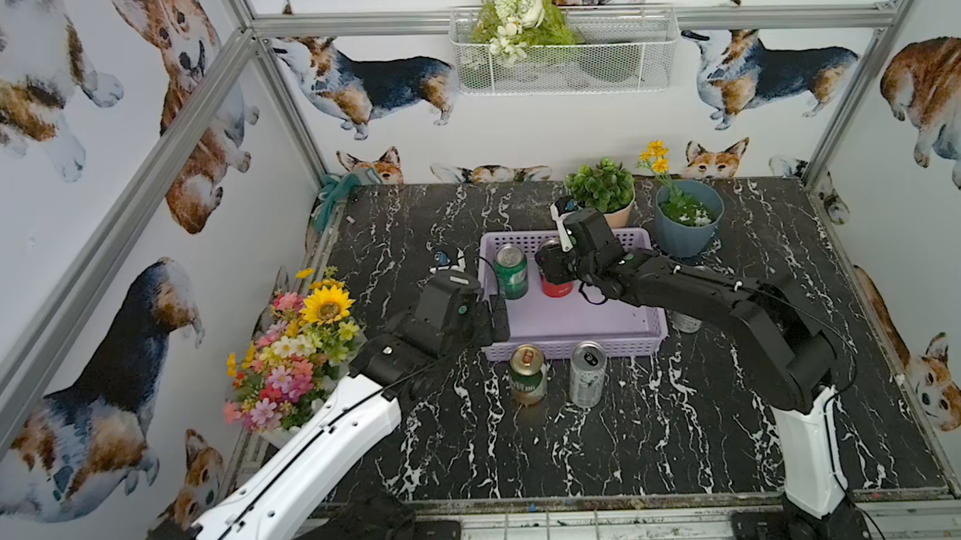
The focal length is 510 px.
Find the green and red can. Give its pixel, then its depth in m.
(527, 371), 0.824 m
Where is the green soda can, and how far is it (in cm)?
(511, 265), 95.8 cm
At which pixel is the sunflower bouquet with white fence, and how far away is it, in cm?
(307, 343), 77.9 cm
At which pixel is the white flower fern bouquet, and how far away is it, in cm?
(521, 16), 79.6 cm
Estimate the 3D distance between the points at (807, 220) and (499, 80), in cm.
77.0
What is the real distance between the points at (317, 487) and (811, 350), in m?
0.515
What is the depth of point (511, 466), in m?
0.832
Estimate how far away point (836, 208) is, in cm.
120.2
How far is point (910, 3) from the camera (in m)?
0.914
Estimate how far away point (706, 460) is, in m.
0.836
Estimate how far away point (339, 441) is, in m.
0.473
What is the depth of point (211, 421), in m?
0.709
